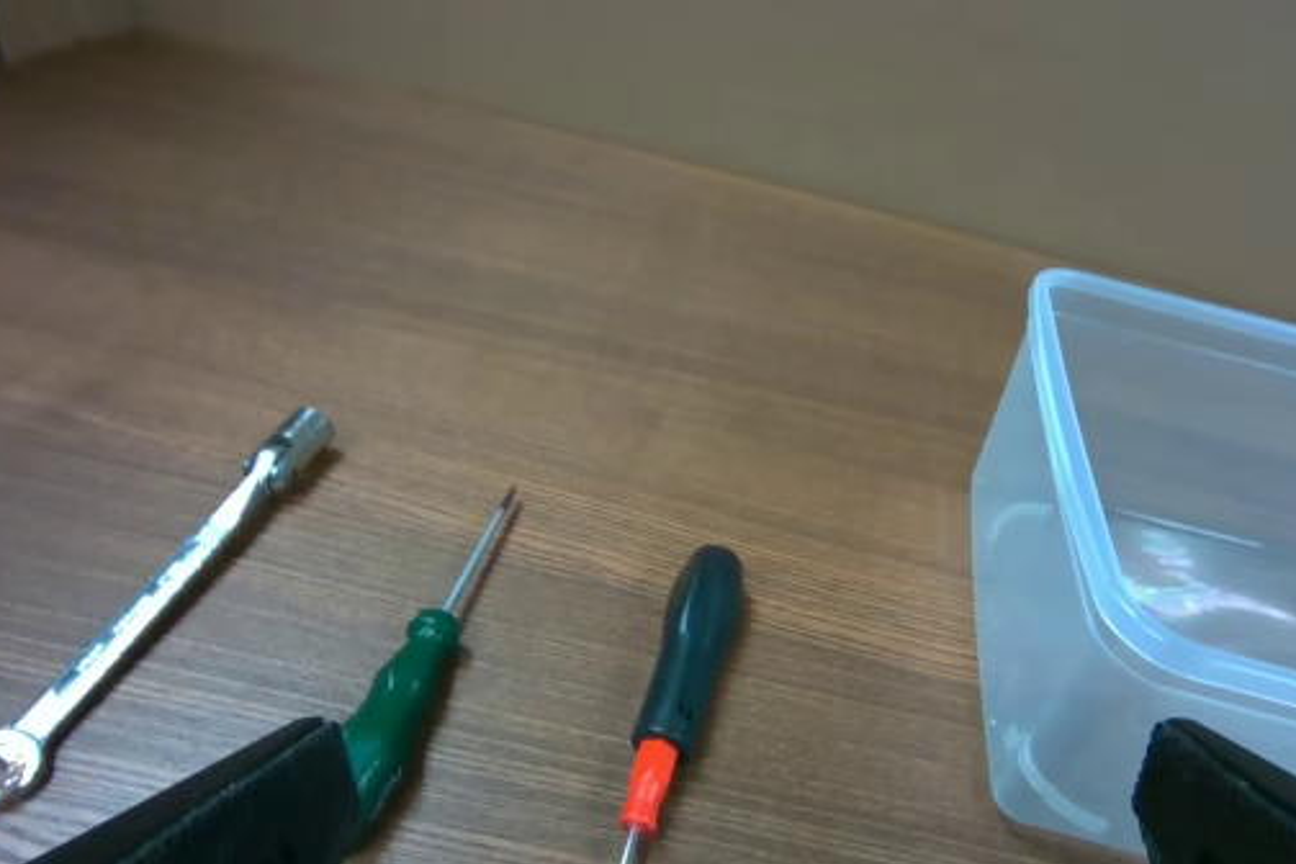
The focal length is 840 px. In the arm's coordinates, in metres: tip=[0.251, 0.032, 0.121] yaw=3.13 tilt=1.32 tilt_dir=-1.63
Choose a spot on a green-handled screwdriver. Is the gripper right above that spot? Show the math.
Green-handled screwdriver: at (387, 721)
Spot straight below the gripper: below the image
Gap right in the image ≈ -0.074 m
Gap up in the image ≈ 0.072 m
Image right, in the arm's axes = (cos(yaw), sin(yaw)) = (cos(3.13), sin(3.13)) = (-1.000, 0.012)
Image up, in the arm's axes = (-sin(yaw), cos(yaw)) = (-0.012, -1.000)
Move = gap right × image right + gap up × image up = -0.074 × (-1.000, 0.012) + 0.072 × (-0.012, -1.000) = (0.073, -0.073) m
Goal = tip + move = (0.251, 0.032) + (0.073, -0.073) = (0.324, -0.041) m
Length of the move = √(0.073² + (-0.073)²) = 0.103 m
Lined up (within 0.02 m)? 0.103 ≥ 0.02, so no
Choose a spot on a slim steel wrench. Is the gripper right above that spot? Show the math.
Slim steel wrench: at (16, 747)
Spot straight below the gripper: below the image
Gap right in the image ≈ -0.160 m
Gap up in the image ≈ 0.059 m
Image right, in the arm's axes = (cos(yaw), sin(yaw)) = (cos(3.13), sin(3.13)) = (-1.000, 0.012)
Image up, in the arm's axes = (-sin(yaw), cos(yaw)) = (-0.012, -1.000)
Move = gap right × image right + gap up × image up = -0.160 × (-1.000, 0.012) + 0.059 × (-0.012, -1.000) = (0.159, -0.061) m
Goal = tip + move = (0.251, 0.032) + (0.159, -0.061) = (0.410, -0.029) m
Length of the move = √(0.159² + (-0.061)²) = 0.170 m
Lined up (within 0.02 m)? 0.170 ≥ 0.02, so no
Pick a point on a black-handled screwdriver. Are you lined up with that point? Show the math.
Black-handled screwdriver: at (708, 592)
Spot straight below the gripper: below the image
Gap right in the image ≈ 0.010 m
Gap up in the image ≈ 0.127 m
Image right, in the arm's axes = (cos(yaw), sin(yaw)) = (cos(3.13), sin(3.13)) = (-1.000, 0.012)
Image up, in the arm's axes = (-sin(yaw), cos(yaw)) = (-0.012, -1.000)
Move = gap right × image right + gap up × image up = 0.010 × (-1.000, 0.012) + 0.127 × (-0.012, -1.000) = (-0.012, -0.127) m
Goal = tip + move = (0.251, 0.032) + (-0.012, -0.127) = (0.239, -0.095) m
Length of the move = √((-0.012)² + (-0.127)²) = 0.128 m
Lined up (within 0.02 m)? 0.128 ≥ 0.02, so no
